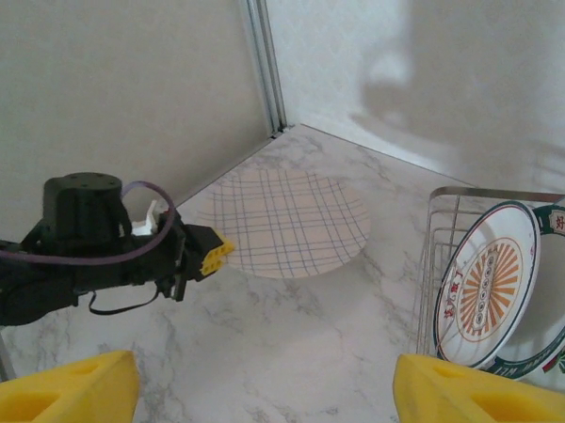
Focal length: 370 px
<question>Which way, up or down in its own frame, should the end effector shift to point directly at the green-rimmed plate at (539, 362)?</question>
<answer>down</answer>
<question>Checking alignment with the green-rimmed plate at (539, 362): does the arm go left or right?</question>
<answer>right</answer>
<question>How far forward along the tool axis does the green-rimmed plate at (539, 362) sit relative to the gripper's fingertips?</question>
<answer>15.8 centimetres</answer>
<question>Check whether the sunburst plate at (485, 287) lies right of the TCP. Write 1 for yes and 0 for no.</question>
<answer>1</answer>
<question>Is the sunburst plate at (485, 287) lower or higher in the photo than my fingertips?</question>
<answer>higher</answer>
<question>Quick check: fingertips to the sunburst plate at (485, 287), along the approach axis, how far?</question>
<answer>25.1 centimetres</answer>
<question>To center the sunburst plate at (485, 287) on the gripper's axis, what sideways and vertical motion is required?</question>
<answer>right 22.5 centimetres, then down 14.0 centimetres</answer>
